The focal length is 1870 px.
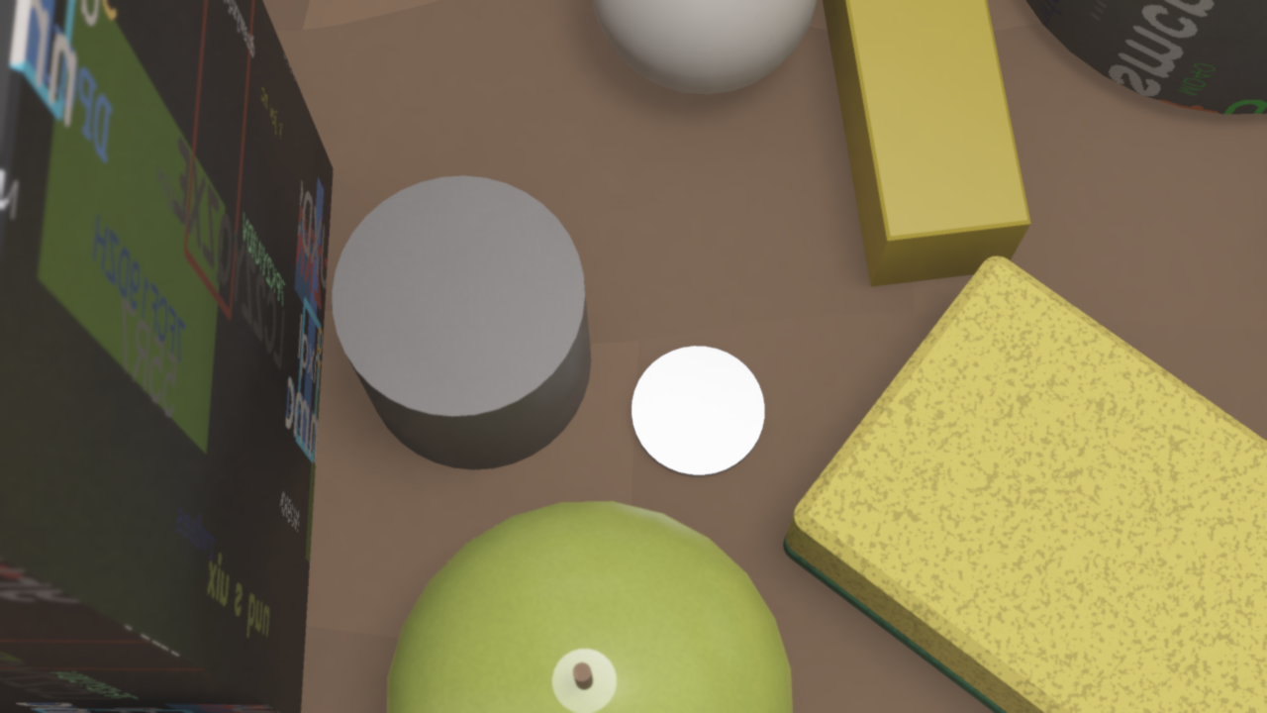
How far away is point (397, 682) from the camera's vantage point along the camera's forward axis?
0.882ft

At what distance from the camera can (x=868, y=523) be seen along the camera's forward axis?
288mm

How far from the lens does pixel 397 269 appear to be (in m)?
0.291

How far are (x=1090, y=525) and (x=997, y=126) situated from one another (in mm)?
69

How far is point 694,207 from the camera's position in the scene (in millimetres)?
333

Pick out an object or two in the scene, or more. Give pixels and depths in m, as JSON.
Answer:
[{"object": "coin", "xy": [698, 411], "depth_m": 0.320}]

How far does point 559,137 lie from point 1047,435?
104 millimetres

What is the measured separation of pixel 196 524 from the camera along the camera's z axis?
235 mm

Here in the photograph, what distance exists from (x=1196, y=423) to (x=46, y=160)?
0.187 m

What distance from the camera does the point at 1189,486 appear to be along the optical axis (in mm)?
290

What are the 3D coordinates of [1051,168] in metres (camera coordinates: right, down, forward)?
(0.075, -0.034, 0.334)

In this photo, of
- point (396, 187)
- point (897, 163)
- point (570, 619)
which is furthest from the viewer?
point (396, 187)

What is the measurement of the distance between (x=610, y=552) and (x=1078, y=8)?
13.2cm

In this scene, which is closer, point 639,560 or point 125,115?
point 125,115

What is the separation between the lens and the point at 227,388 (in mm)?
251

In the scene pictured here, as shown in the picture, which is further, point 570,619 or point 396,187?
point 396,187

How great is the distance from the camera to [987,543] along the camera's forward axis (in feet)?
0.942

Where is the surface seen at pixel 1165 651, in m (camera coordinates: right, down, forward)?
(0.080, 0.045, 0.282)
